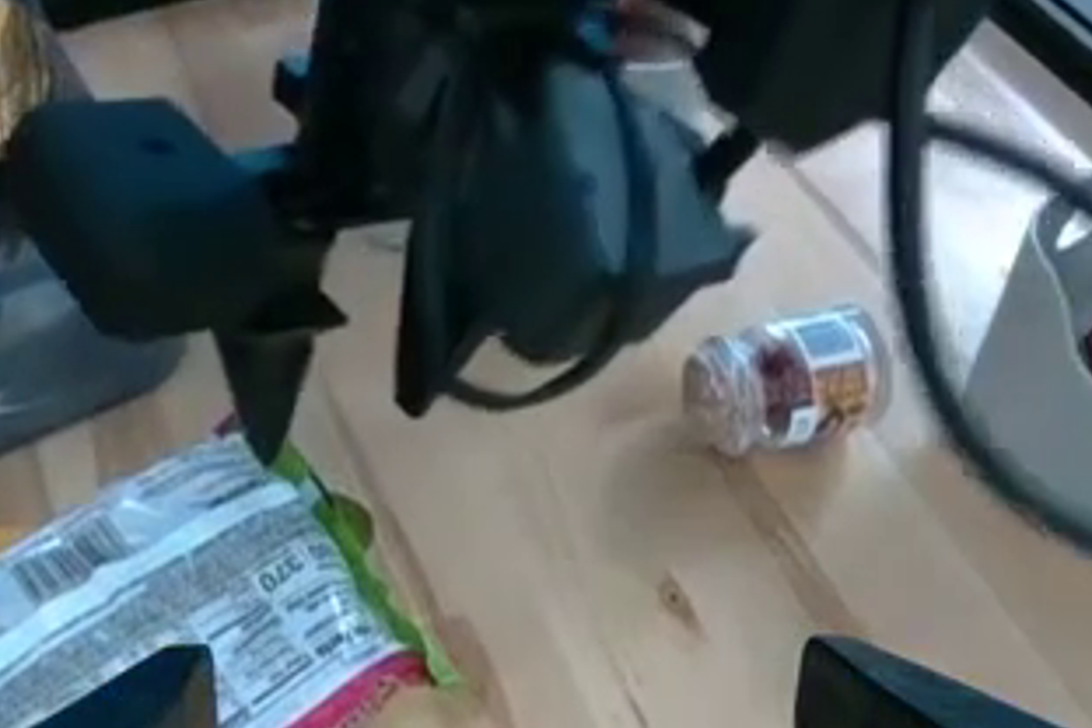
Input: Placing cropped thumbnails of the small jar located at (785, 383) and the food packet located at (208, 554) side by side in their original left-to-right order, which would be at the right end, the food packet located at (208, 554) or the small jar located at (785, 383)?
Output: the small jar
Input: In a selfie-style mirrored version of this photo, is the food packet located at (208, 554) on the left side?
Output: no
